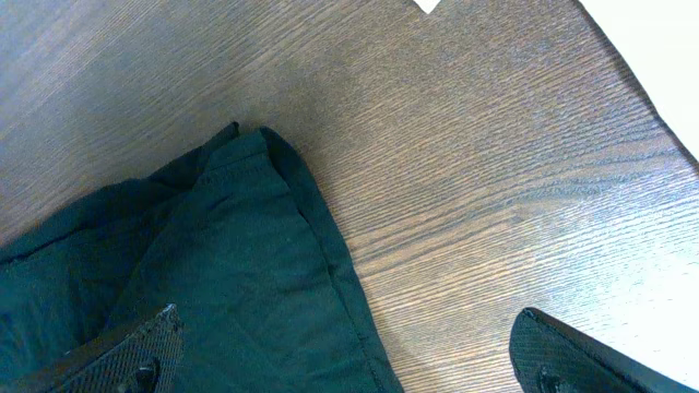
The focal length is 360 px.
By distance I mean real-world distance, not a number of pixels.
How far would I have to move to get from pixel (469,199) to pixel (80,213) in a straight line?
358 mm

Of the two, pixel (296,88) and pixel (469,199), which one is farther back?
Pixel (296,88) is more distant.

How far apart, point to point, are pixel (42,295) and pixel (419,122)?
420 mm

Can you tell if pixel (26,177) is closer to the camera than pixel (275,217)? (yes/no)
No.

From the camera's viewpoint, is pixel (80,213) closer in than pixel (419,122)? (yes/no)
No.

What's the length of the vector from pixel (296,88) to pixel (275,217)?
I'd say 98 mm.

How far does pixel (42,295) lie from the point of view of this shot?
The depth is 368 mm.

